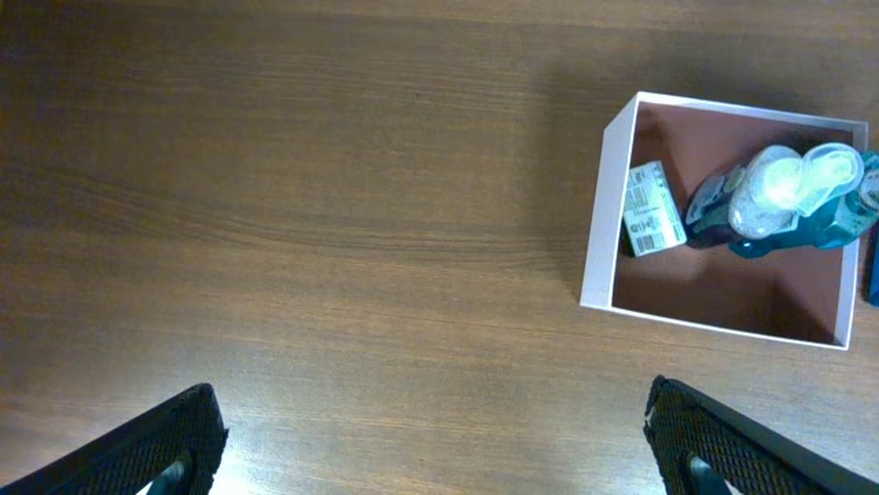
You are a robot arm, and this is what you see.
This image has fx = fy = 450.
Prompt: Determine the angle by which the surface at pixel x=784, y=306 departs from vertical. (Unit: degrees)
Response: 1

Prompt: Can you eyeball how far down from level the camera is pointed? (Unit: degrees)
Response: 83

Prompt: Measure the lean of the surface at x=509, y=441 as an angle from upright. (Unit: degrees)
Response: 90

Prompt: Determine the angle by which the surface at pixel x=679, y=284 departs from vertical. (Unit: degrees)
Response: 89

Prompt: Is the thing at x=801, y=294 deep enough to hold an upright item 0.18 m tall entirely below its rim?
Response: no

